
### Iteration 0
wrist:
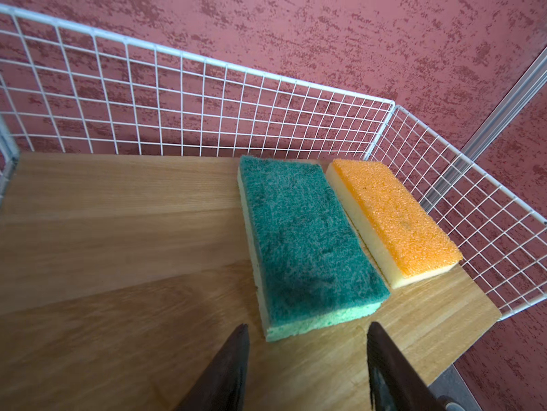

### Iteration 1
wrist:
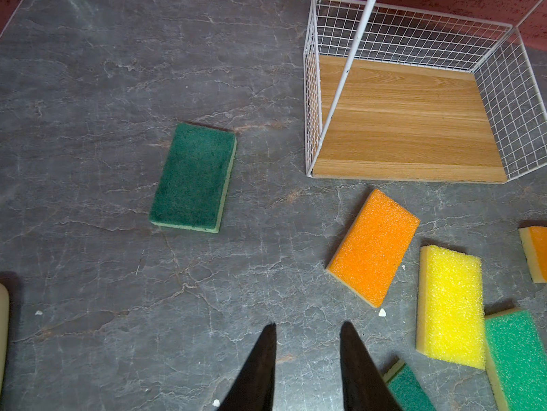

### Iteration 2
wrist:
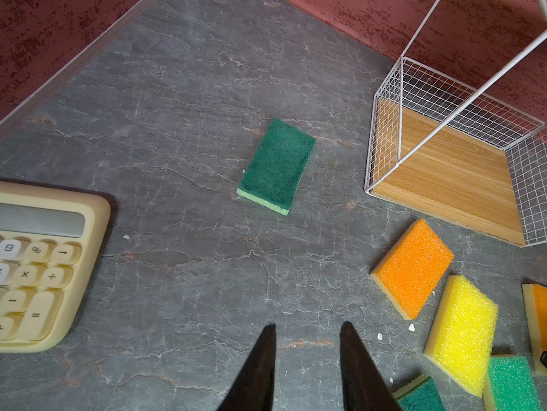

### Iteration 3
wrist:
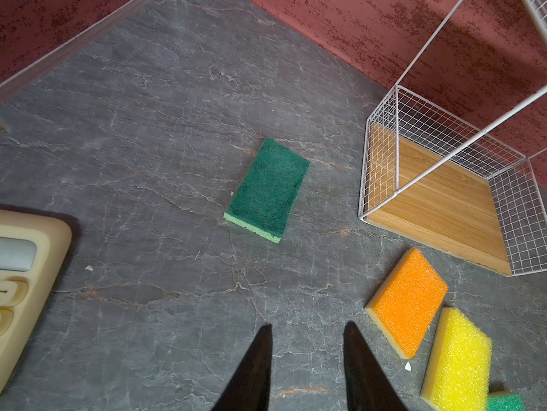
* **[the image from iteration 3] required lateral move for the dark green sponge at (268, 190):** left
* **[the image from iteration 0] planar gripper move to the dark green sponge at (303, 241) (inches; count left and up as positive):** (0.1, 0.3)
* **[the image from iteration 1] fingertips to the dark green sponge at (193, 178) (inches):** 8.9
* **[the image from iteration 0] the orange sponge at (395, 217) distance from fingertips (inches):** 4.9
